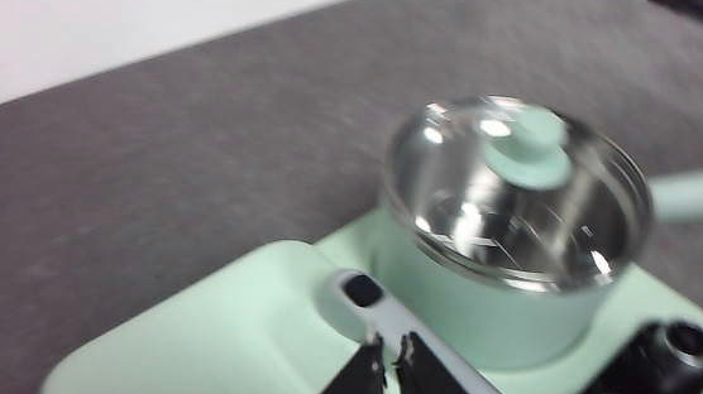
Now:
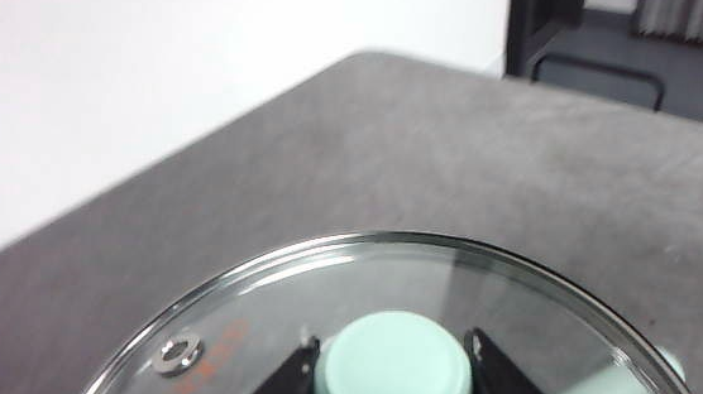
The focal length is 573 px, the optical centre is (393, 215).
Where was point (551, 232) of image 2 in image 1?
[646, 125]
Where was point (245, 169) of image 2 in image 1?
[401, 25]
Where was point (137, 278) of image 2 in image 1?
[313, 81]
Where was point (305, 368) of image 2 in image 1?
on the gripper
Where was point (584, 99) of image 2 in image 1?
out of view
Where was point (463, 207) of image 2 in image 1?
[575, 91]
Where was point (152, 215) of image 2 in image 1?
[326, 41]
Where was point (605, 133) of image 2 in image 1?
out of view
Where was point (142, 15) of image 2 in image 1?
out of view
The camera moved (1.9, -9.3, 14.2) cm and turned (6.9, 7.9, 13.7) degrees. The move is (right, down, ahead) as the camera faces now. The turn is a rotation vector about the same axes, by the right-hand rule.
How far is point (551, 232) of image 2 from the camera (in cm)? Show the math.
In image 1: (646, 125)
Lens distortion: small
Corrected for the turn = (646, 125) rotated by (-6.9, -7.9, -13.7) degrees = (536, 152)
Parallax in y = 152 - 232 = -80 px
Pixels from centre = 152 - 215 = -63 px
Depth = (focal length × move down - pixels from centre × move ahead) / parallax = (573 × (-9.3) - (-63) × 14.2) / (-80) = (-5328.9 - (-894.6)) / (-80) = -4434.3 / (-80) = 55.4 cm
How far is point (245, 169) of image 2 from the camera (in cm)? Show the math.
In image 1: (401, 25)
Lens distortion: small
Corrected for the turn = (401, 25) rotated by (-6.9, -7.9, -13.7) degrees = (287, 109)
Parallax in y = 109 - 169 = -60 px
Pixels from centre = 109 - 215 = -106 px
Depth = (focal length × move down - pixels from centre × move ahead) / parallax = (573 × (-9.3) - (-106) × 14.2) / (-60) = (-5328.9 - (-1505.2)) / (-60) = -3823.7 / (-60) = 63.7 cm
